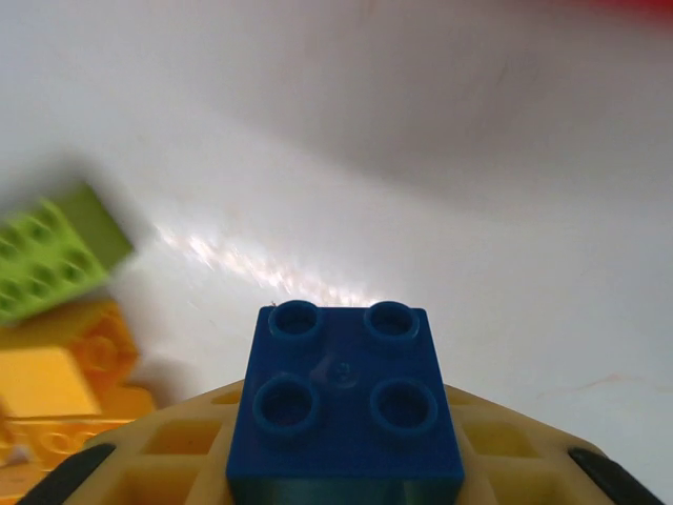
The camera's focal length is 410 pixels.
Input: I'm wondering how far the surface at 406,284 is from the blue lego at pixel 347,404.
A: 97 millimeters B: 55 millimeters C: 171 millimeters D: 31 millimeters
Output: A
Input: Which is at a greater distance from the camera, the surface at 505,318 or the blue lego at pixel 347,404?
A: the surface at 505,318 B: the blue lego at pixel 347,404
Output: A
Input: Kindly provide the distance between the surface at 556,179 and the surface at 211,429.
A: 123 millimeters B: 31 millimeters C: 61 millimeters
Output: A
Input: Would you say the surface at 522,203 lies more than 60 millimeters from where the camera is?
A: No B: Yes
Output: B
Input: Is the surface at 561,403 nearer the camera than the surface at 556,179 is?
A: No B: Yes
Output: A
